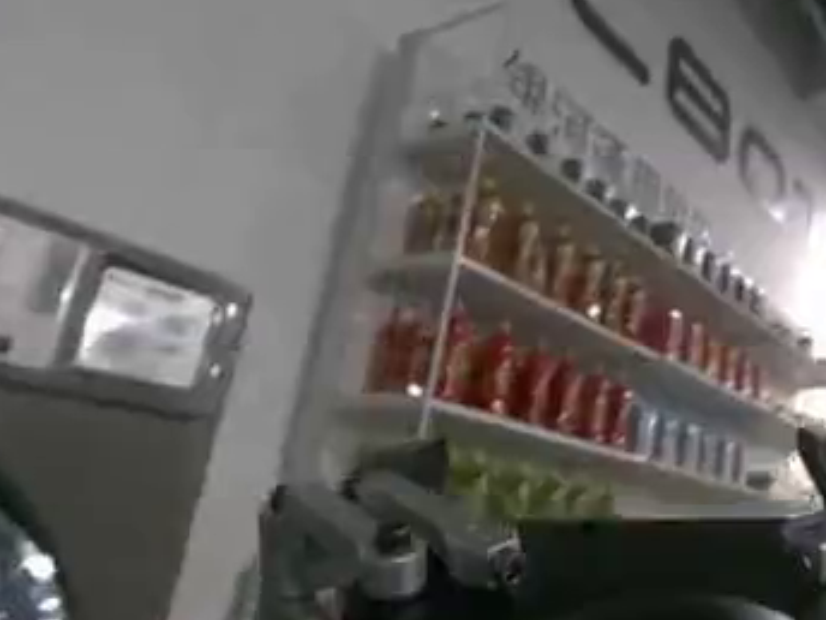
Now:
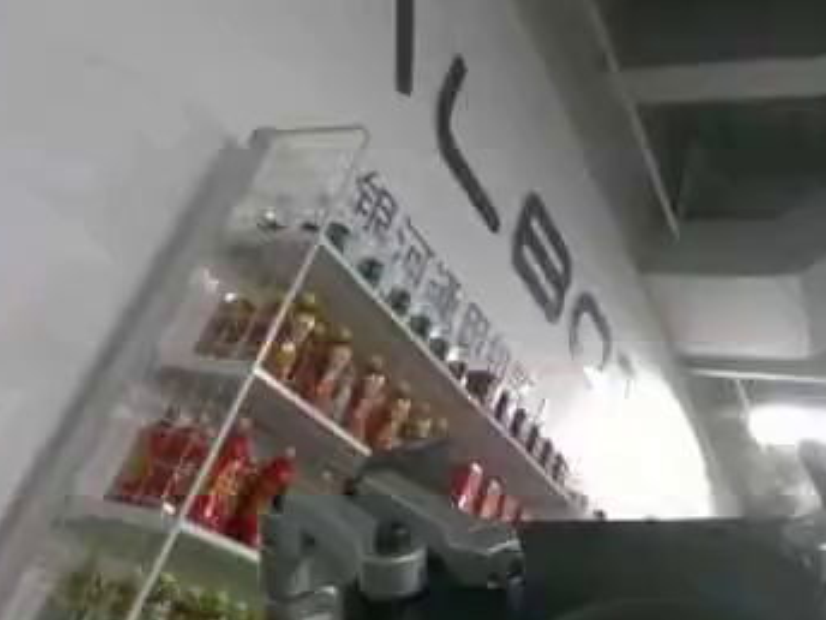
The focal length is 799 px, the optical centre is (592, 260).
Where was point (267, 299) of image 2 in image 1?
[452, 192]
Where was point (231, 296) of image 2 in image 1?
[420, 196]
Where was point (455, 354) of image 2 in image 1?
[633, 211]
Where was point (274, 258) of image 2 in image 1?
[448, 153]
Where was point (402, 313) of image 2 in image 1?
[576, 181]
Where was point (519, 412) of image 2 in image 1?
[707, 255]
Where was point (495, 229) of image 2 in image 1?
[646, 81]
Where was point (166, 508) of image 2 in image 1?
[414, 390]
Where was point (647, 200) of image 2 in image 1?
[797, 15]
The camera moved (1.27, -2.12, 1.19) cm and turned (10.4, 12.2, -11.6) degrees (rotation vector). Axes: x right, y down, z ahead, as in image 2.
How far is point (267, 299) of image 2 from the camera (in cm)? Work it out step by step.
Match in image 1: (452, 192)
Lens distortion: small
Corrected for the turn = (452, 192) rotated by (-10.4, -12.2, 11.6) degrees = (271, 291)
Disparity in y = 291 − 299 = -8 px, too small to triangulate
Depth ≈ 188.5 cm
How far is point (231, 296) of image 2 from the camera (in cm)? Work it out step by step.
Match in image 1: (420, 196)
Lens distortion: small
Corrected for the turn = (420, 196) rotated by (-10.4, -12.2, 11.6) degrees = (235, 288)
Disparity in y = 288 − 296 = -8 px, too small to triangulate
Depth ≈ 193.9 cm
